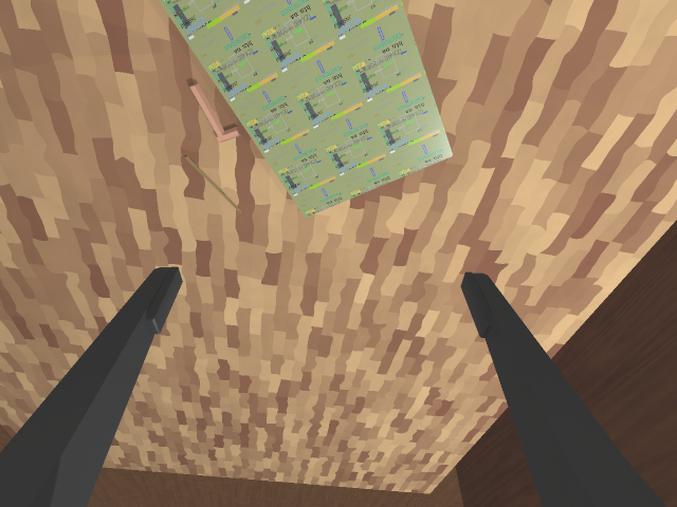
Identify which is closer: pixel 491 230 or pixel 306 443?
pixel 491 230

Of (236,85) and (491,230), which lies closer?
(236,85)

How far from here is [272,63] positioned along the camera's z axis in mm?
299

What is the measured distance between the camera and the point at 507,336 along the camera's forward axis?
100 millimetres

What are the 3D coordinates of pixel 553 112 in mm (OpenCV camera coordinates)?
(201, -132, 352)

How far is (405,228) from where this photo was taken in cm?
44.2

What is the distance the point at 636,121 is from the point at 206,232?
18.08 inches

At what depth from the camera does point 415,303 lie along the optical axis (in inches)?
20.62

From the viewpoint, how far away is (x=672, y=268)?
52.0cm

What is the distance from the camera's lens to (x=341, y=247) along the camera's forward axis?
1.516ft

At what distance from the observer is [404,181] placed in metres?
0.402

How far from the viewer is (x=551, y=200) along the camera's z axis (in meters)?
0.413

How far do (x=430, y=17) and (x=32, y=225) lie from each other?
19.18 inches

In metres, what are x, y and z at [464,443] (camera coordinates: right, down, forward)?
(0.267, 0.400, 0.797)

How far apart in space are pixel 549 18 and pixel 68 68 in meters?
0.412

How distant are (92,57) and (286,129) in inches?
7.07

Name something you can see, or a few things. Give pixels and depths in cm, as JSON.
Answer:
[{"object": "hex key", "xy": [213, 117], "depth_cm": 35.4}, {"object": "book", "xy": [321, 90], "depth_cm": 31.1}]
